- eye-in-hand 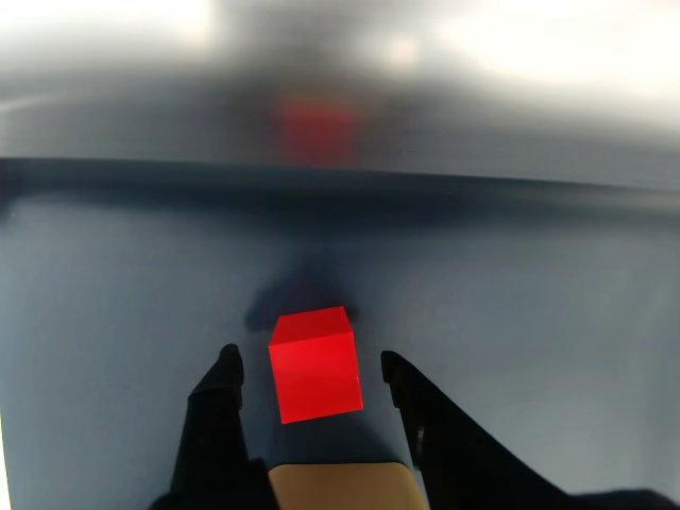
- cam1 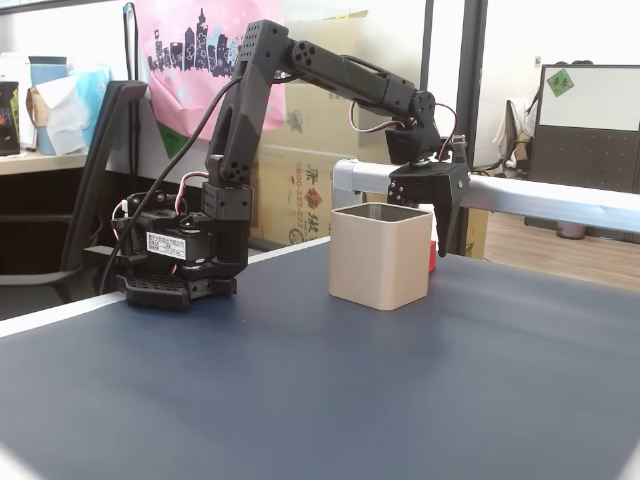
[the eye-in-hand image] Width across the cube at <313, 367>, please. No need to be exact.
3 cm
